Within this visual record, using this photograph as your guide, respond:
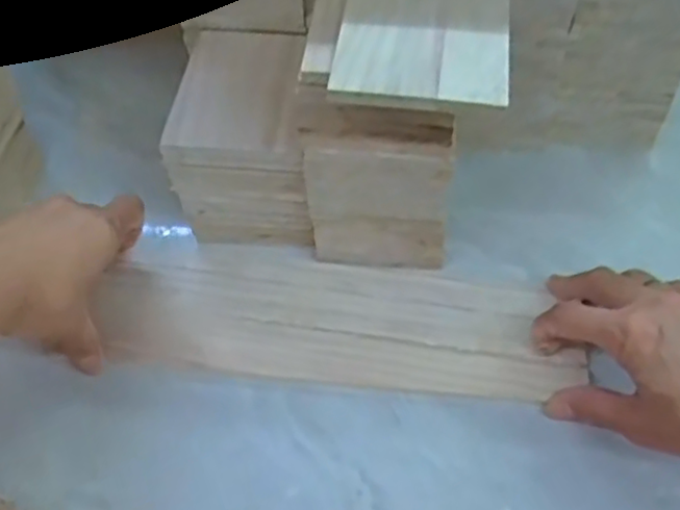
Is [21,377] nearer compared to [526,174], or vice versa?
[21,377]

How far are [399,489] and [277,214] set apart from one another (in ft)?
0.623

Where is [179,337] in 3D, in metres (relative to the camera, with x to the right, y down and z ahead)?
(-0.104, 0.054, 0.468)

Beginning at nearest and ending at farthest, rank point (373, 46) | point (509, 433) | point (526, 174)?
point (373, 46)
point (509, 433)
point (526, 174)

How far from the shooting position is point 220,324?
0.471 m

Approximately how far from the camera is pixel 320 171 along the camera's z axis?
1.393 ft

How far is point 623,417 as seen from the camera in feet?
1.257

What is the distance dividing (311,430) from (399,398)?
0.058 m

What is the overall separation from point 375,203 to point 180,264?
0.485ft

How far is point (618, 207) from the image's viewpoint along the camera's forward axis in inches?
20.94

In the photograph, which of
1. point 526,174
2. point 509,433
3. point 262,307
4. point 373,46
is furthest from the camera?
point 526,174

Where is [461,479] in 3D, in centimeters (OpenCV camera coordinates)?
(7.1, 13.0, 41.5)

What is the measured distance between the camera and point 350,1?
0.388 meters

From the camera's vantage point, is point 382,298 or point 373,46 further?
point 382,298

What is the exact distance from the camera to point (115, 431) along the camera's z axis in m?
0.437

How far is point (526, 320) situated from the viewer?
0.459 m

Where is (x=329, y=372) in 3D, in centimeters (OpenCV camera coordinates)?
(-0.7, 7.4, 45.1)

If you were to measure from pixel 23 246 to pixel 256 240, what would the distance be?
17.9 cm

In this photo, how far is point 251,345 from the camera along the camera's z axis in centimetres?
46.2

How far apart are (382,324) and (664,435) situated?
17.8 centimetres

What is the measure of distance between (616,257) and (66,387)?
1.251 feet

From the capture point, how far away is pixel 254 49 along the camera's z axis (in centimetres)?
48.4

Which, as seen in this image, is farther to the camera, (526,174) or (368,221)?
(526,174)
